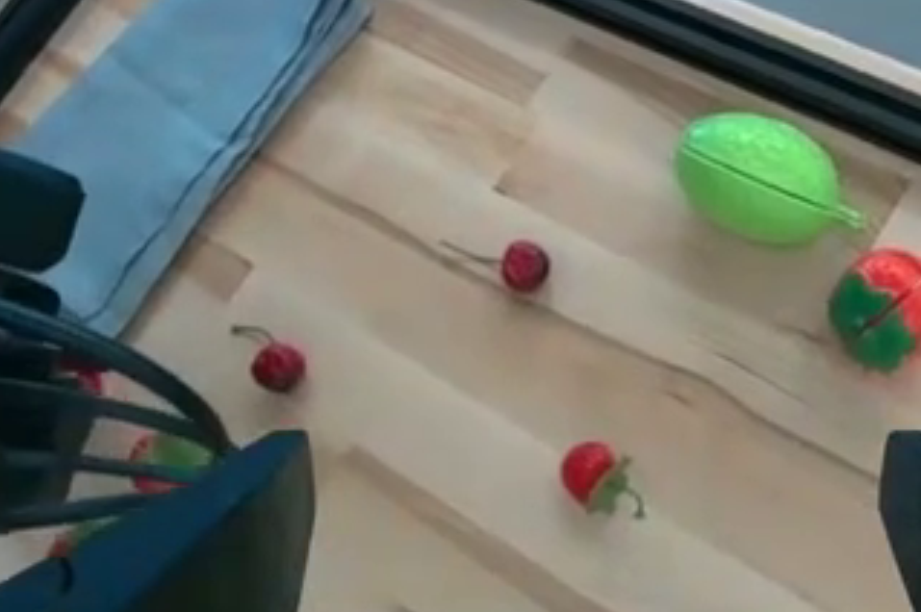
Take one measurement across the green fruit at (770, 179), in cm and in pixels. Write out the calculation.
Actual span ≈ 4.8 cm
Edges: (750, 241), (788, 126)
Apparent span = √((788 − 750)² + (241 − 126)²) = 121 px
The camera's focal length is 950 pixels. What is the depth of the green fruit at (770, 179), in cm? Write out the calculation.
Depth = focal length × actual span / apparent span = 950 × 4.8 / 121 = 37.7 cm
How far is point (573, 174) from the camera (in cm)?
43.6
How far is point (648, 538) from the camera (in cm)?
37.8
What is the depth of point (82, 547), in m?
0.075
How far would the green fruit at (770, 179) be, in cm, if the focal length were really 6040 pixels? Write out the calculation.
Depth = focal length × actual span / apparent span = 6040 × 4.8 / 121 = 239.6 cm
